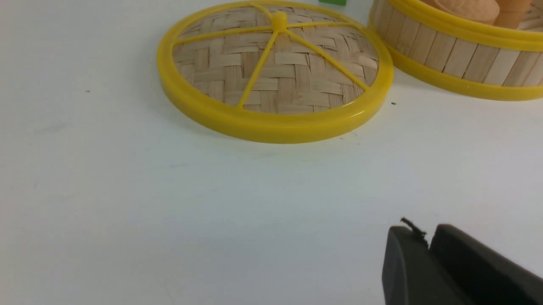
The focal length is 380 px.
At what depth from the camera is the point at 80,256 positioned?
234 millimetres

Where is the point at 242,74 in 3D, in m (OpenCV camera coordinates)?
(-0.027, -0.072, 0.334)

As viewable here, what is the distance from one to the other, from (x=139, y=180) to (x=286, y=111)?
0.412 ft

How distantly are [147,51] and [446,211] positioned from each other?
318 mm

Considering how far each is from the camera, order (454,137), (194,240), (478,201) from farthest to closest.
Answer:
(454,137), (478,201), (194,240)

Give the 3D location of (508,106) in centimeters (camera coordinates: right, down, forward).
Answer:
(22.7, -4.9, 37.2)

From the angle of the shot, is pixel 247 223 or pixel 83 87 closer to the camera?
pixel 247 223

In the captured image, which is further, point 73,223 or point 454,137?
point 454,137

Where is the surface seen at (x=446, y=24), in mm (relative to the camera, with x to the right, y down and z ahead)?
(157, -120, 348)

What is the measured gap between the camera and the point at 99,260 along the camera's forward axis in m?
0.23

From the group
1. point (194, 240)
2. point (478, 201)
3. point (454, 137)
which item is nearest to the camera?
point (194, 240)

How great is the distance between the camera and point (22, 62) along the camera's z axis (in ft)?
1.22

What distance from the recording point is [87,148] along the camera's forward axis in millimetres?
297

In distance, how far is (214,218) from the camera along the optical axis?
25.9 centimetres

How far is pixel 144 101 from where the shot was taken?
0.34 meters

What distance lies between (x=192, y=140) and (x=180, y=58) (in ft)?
0.30

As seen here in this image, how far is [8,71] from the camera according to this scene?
0.36 m

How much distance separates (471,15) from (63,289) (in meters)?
0.39

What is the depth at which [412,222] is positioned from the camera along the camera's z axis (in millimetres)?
267

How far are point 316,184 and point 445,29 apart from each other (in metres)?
0.20

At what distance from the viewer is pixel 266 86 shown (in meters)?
0.33

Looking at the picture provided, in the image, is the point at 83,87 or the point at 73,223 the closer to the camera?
the point at 73,223

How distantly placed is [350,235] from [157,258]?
12.5 centimetres
